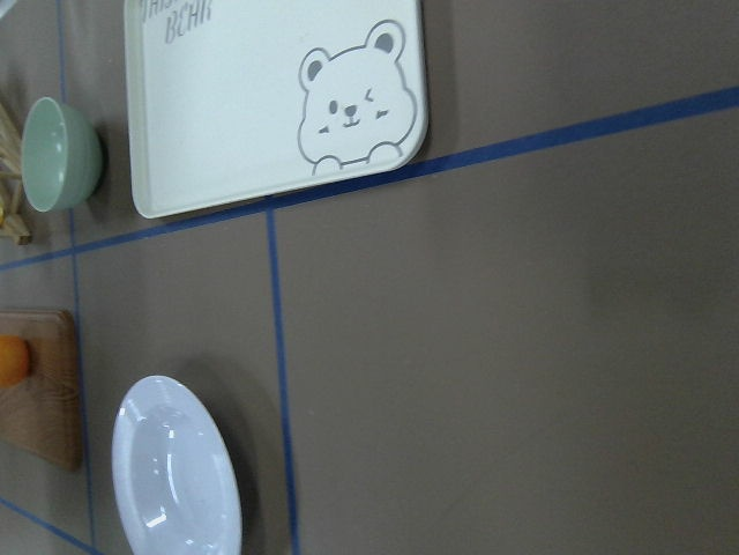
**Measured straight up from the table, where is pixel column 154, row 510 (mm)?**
It's 19 millimeters up.

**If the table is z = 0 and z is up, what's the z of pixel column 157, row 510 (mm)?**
Its height is 18 millimeters.

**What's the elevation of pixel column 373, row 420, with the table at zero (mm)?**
Its height is 0 millimeters.

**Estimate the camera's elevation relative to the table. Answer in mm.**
It's 310 millimeters up.

